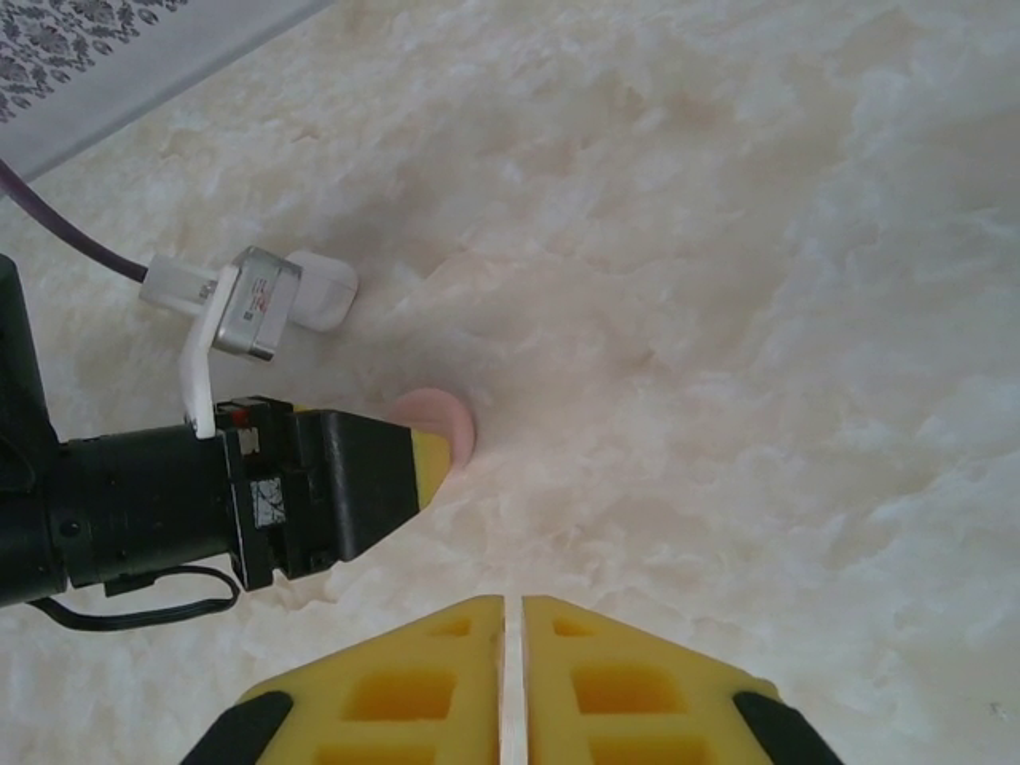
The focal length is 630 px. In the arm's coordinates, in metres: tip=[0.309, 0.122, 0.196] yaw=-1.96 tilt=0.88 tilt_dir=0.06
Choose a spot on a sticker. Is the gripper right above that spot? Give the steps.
Sticker: pixel (262, 509)
Where the gripper would land: (724, 603)
Gap right in the image: about -0.140 m
Gap up in the image: about 0.035 m
Image right, in the arm's axes = (cos(yaw), sin(yaw)) = (cos(-1.96), sin(-1.96)) = (-0.379, -0.925)
Image up, in the arm's axes = (-sin(yaw), cos(yaw)) = (0.925, -0.379)
Move = gap right * image right + gap up * image up = -0.140 * (-0.379, -0.925) + 0.035 * (0.925, -0.379) = (0.085, 0.116) m
Target = tip + move = (0.309, 0.122) + (0.085, 0.116) = (0.394, 0.238) m
Length of the move = sqrt(0.085^2 + 0.116^2) = 0.144 m
Lined up (within 0.02 m)? 0.144 >= 0.02, so no
